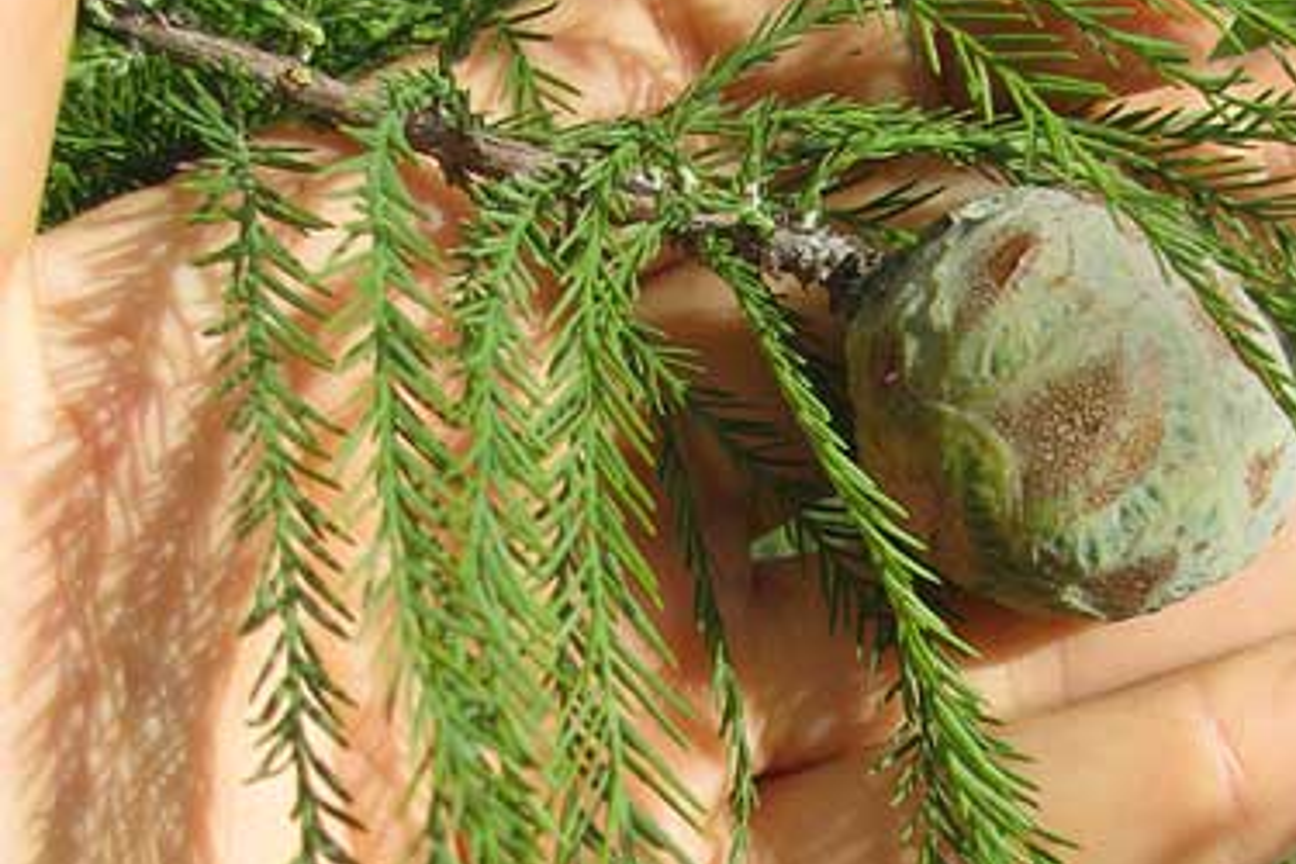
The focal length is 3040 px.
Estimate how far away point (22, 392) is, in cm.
20.9
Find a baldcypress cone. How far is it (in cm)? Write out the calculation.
Pixel: (1066, 412)
Edge pixels: (883, 264), (1245, 561)
Apparent span = √((1245 − 883)² + (561 − 264)²) = 468 px
Actual span ≈ 3.1 cm
Depth = focal length × actual span / apparent span = 3040 × 3.1 / 468 = 20.1 cm
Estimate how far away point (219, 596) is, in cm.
20.6
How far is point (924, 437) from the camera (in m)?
0.201
